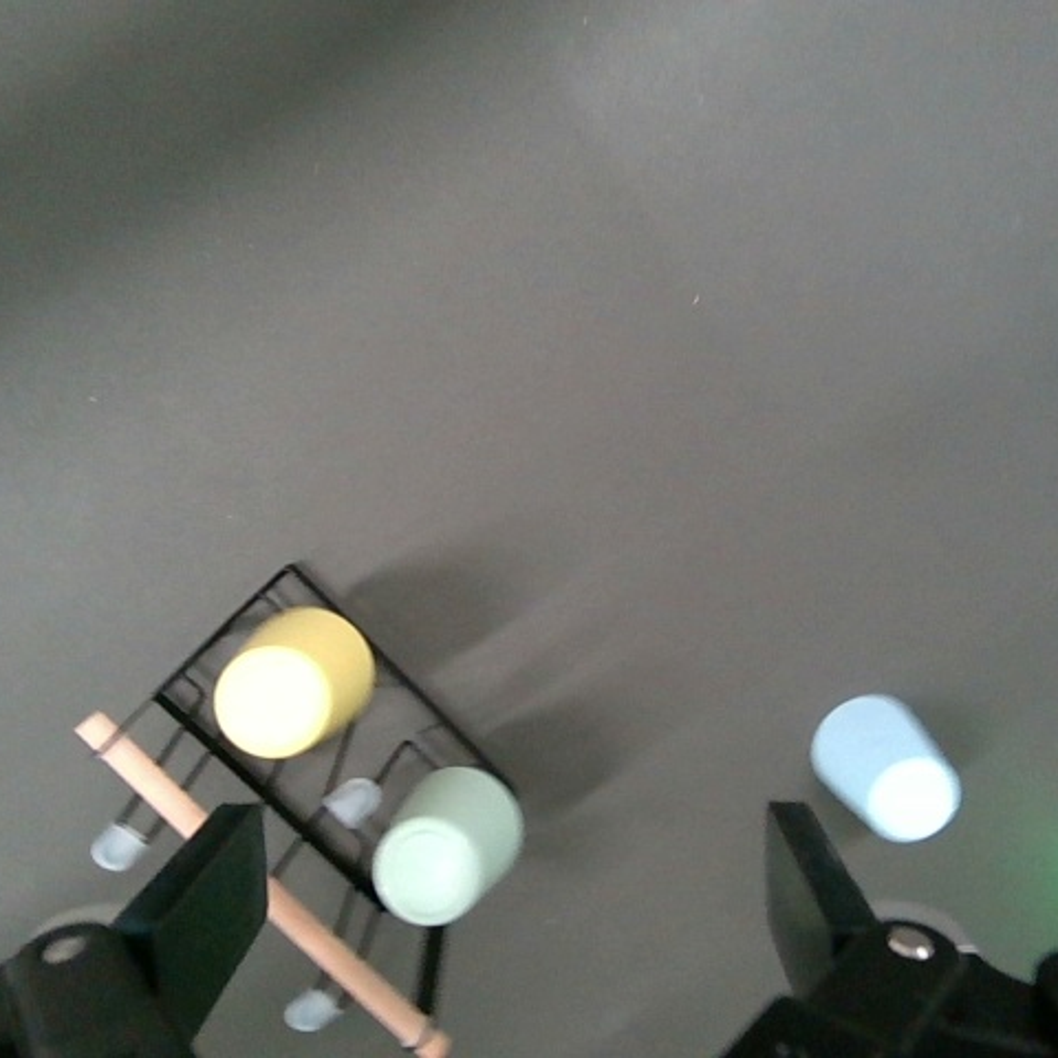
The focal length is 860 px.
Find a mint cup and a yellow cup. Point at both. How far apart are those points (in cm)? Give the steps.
Mint cup: at (452, 838), depth ~ 44.2 cm
Yellow cup: at (296, 682), depth ~ 42.9 cm
Difference in the image plane ~ 11.4 cm
Depth difference = 44.2 - 42.9 = 1.3 cm
Straight-line distance = sqrt(difference in the image plane**2 + depth difference**2) = sqrt(11.4**2 + 1.3**2) = 11.5 cm
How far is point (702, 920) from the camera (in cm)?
63.9
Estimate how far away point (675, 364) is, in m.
0.56
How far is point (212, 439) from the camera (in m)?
0.55
